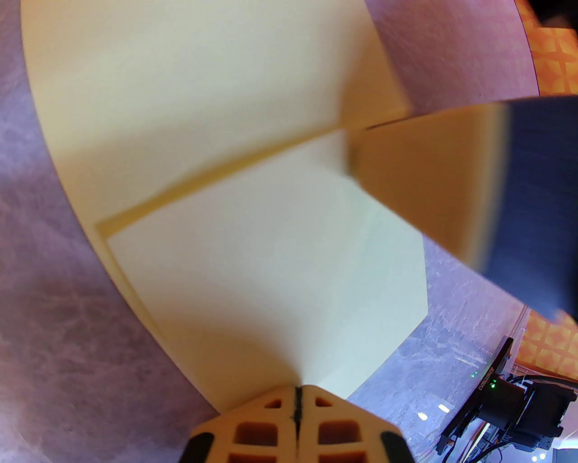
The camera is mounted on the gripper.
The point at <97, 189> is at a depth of 1.9 in.
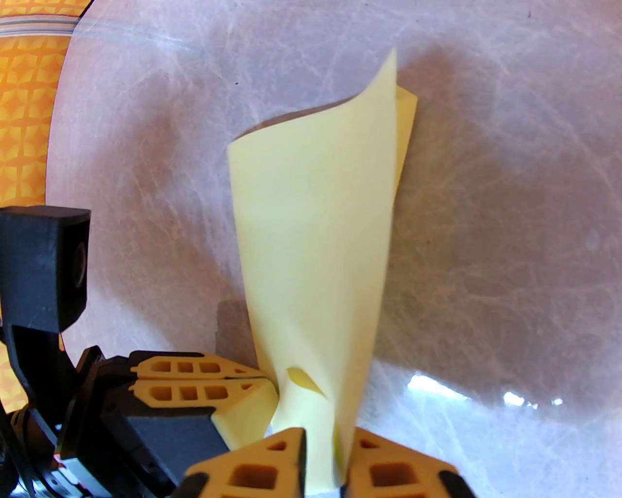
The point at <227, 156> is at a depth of 5.4 in.
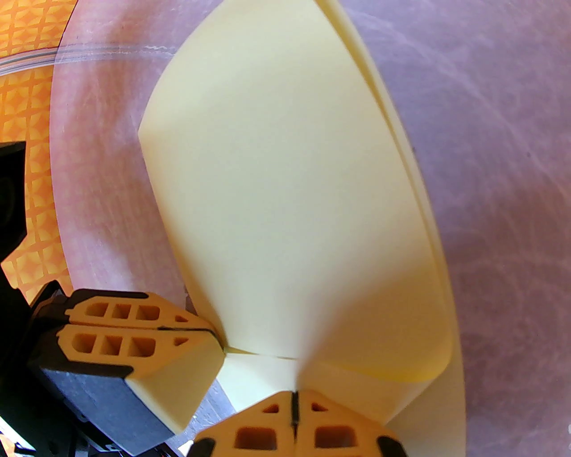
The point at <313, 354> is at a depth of 3.1 in.
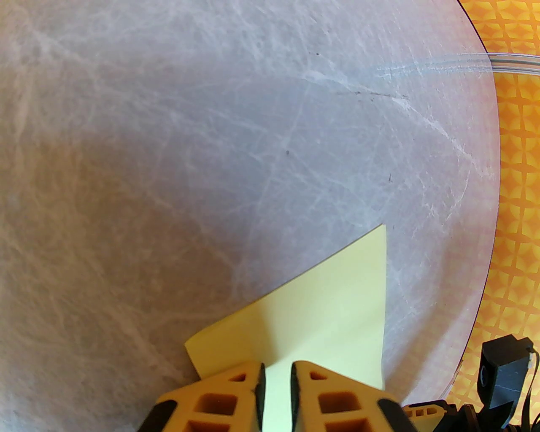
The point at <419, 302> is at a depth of 6.8 in.
